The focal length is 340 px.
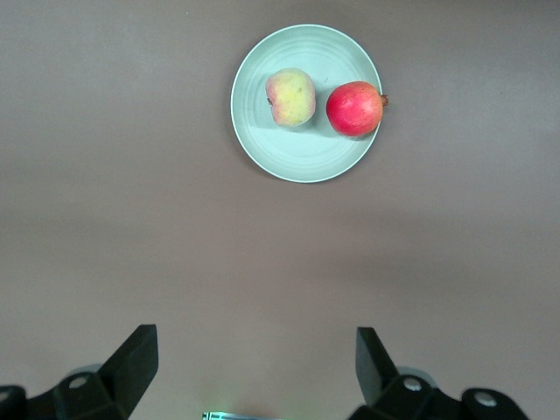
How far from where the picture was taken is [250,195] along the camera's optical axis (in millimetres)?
557

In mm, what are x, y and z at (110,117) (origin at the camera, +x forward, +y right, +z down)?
(525, -268, -146)

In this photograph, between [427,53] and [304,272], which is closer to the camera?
[427,53]

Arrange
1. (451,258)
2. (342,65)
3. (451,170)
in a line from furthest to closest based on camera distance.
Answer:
(451,258), (451,170), (342,65)

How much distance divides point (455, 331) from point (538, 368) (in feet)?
0.630

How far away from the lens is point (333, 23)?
0.497m

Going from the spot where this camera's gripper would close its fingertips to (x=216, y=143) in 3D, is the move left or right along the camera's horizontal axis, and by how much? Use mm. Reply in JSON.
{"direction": "left", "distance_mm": 93}

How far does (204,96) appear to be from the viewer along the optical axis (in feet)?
1.703

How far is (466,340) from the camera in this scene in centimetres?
63.0

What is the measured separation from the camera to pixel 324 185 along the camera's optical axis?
555 mm

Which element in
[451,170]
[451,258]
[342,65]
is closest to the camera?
[342,65]

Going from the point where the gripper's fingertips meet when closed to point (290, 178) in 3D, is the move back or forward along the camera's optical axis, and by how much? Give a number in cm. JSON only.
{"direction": "forward", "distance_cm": 37.0}

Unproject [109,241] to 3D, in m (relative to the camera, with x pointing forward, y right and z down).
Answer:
(0.575, -0.294, 0.051)

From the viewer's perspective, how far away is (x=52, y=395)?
0.102 meters

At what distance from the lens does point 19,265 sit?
0.583m

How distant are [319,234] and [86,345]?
1.572 feet

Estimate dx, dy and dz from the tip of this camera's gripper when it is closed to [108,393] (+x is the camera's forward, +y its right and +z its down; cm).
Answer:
(-5.3, -4.6, 0.0)

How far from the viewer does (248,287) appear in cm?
59.8

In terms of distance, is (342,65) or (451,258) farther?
(451,258)

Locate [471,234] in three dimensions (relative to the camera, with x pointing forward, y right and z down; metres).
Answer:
(0.578, 0.325, 0.041)

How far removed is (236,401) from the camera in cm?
65.9

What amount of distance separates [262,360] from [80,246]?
0.385 metres

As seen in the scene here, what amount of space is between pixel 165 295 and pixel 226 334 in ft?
0.431

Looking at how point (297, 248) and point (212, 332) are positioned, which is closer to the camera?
point (297, 248)

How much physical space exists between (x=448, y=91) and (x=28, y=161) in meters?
0.675

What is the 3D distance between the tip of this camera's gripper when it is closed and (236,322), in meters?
0.479

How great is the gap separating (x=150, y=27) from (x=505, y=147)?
22.88 inches
